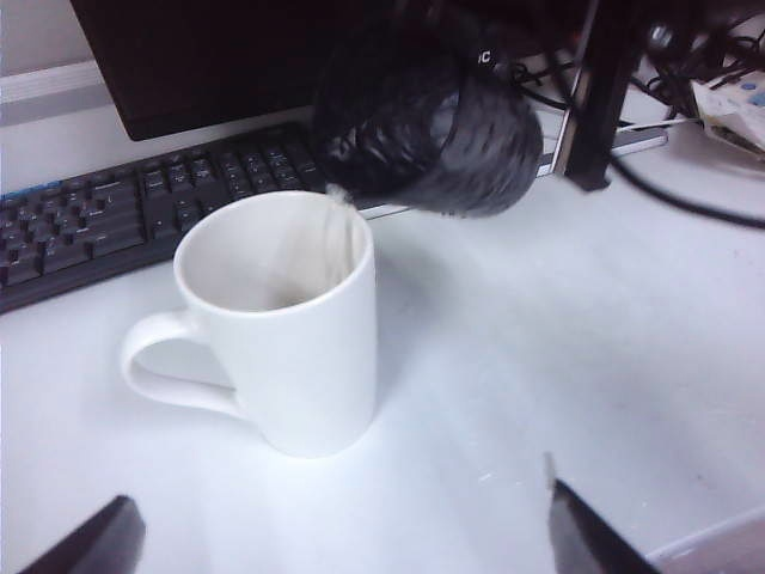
### Which is closest to the gripper fingers — the keyboard at <75, 232> or the white cup at <275, 272>?
The white cup

